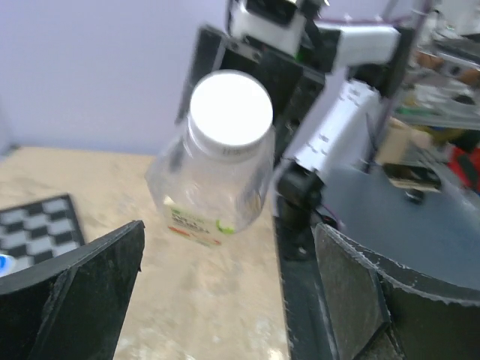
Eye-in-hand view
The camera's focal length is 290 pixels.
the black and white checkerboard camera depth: 53.3 cm
